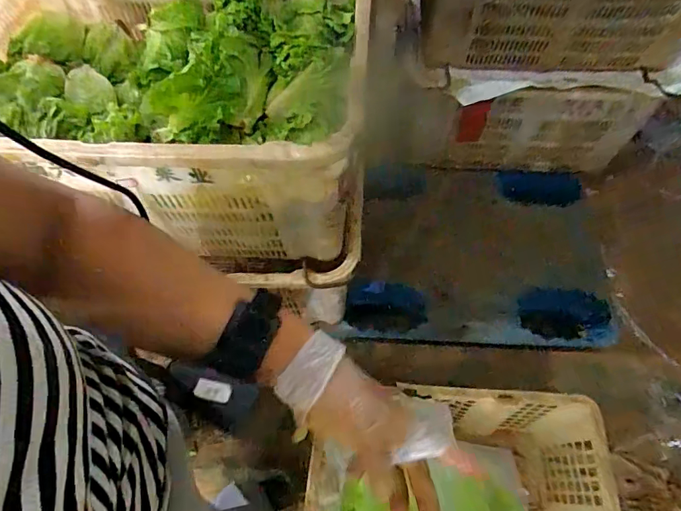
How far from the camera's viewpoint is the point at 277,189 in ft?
2.099

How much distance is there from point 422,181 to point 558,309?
1.670ft

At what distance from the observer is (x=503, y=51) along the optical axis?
103.5 cm

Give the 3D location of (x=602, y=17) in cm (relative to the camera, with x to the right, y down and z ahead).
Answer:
(53.4, -48.4, 92.3)

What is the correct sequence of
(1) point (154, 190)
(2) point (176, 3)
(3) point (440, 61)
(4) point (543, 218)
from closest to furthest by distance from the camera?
(1) point (154, 190) < (2) point (176, 3) < (3) point (440, 61) < (4) point (543, 218)

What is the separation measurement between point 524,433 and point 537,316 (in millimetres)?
540

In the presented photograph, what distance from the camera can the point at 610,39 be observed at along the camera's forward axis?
979 millimetres

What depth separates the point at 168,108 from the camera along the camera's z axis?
680mm

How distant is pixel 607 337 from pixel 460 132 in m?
0.627

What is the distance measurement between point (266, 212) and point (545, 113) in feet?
2.573

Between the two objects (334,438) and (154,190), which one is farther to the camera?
(154,190)

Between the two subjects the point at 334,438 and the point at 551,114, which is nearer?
the point at 334,438

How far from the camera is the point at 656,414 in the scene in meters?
1.089

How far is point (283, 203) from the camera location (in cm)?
68.1

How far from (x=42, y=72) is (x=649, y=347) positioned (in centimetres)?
143.1

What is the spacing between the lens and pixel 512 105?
1085 mm

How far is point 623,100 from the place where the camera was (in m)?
1.051

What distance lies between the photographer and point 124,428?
309mm

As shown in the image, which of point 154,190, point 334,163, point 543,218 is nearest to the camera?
point 334,163

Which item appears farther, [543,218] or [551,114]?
[543,218]

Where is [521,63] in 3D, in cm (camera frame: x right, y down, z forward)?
(42.6, -44.9, 106.5)

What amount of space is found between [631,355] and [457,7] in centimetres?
94.7

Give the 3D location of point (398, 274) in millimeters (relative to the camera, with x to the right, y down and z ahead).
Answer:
(164, 54, 1289)
